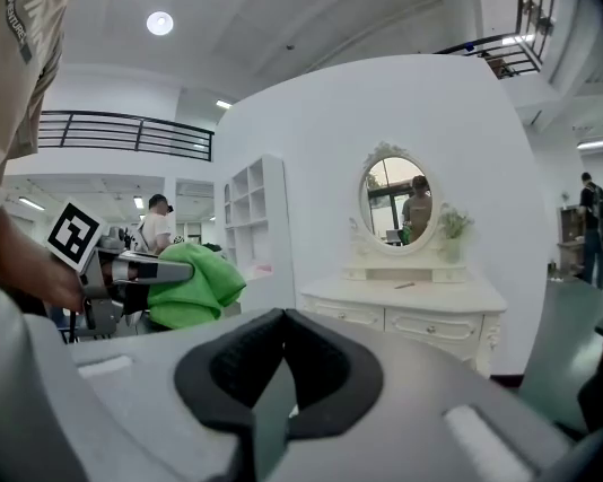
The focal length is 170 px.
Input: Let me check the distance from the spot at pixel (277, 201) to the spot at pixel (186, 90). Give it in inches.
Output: approximately 179.8 in
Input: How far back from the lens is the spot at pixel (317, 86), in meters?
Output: approximately 1.291 m
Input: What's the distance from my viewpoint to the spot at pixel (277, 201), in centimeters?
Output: approximately 163.0 cm
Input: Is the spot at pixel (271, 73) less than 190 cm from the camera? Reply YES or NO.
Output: NO
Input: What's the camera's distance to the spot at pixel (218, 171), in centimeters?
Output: approximately 285.2 cm
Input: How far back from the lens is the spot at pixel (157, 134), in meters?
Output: approximately 2.276 m
